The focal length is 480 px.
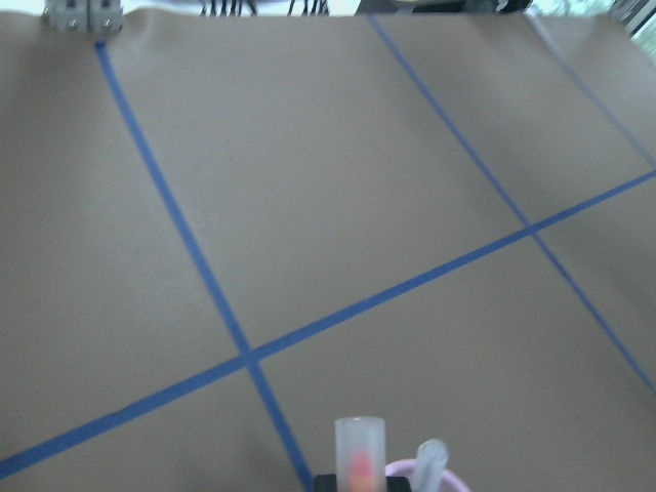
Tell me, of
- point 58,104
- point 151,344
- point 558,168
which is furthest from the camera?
point 558,168

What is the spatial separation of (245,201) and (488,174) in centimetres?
30.2

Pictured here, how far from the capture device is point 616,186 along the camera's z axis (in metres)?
0.646

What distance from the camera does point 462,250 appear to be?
502mm

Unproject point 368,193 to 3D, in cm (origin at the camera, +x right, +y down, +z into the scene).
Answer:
(4.3, -5.8, 50.1)

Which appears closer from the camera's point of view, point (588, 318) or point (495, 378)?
point (495, 378)

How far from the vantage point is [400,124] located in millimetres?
570

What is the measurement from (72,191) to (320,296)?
0.227 metres

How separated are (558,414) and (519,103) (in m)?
0.429

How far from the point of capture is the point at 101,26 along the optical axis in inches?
19.01

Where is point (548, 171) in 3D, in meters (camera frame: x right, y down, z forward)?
(0.286, -0.099, 0.615)

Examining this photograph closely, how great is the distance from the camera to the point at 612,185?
644 millimetres

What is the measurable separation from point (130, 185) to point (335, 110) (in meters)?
0.246

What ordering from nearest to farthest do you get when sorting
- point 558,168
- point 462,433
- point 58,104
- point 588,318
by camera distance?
point 462,433 < point 58,104 < point 588,318 < point 558,168

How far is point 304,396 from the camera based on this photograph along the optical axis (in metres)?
0.371

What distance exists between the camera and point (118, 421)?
1.056 ft

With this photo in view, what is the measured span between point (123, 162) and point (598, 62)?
2.552 feet

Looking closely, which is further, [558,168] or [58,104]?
[558,168]

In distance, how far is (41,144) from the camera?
0.408m

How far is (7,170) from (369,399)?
1.147ft

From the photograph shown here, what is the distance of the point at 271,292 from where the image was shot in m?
0.408

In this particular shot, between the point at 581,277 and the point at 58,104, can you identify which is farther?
the point at 581,277

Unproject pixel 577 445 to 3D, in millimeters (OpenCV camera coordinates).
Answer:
(226, 179, 429)
